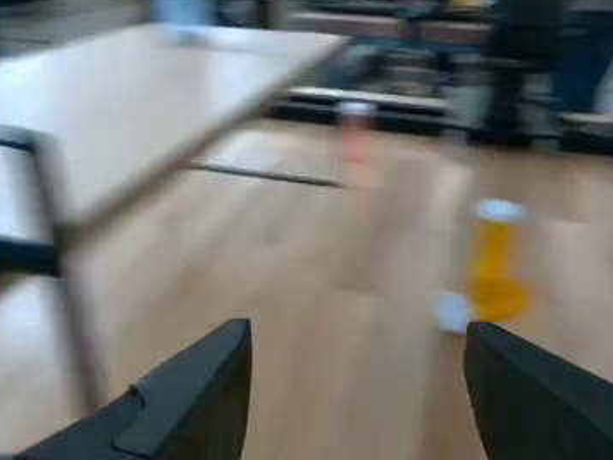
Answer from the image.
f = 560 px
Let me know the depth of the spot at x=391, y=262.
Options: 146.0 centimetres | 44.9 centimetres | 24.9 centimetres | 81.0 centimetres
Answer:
44.9 centimetres
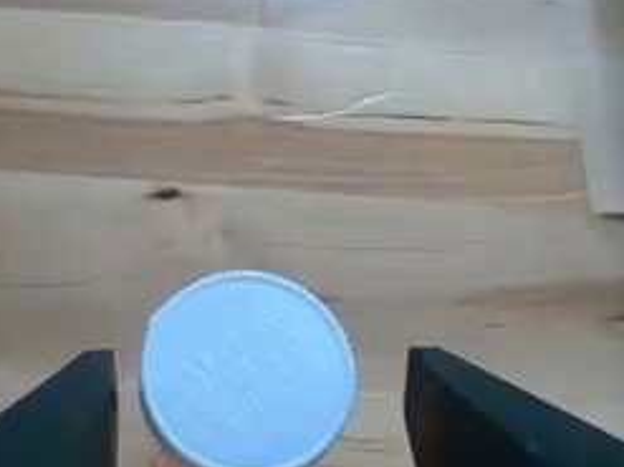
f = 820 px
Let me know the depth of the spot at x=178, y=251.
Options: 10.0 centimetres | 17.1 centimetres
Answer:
17.1 centimetres
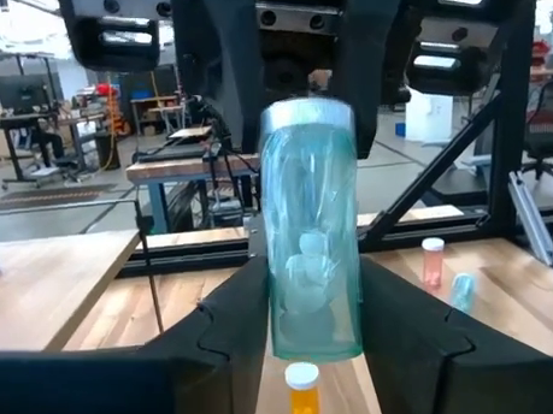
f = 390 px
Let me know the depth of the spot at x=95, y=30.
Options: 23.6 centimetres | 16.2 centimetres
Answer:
16.2 centimetres
